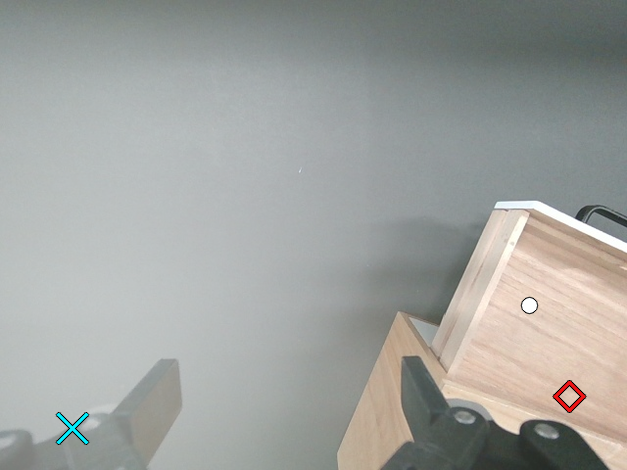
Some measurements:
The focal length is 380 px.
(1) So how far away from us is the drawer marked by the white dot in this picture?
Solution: 44.8 centimetres
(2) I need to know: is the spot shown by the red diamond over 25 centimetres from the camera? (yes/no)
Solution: Yes
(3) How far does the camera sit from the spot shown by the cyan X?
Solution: 10.4 centimetres
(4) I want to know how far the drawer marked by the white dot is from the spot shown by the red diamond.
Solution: 13.1 centimetres
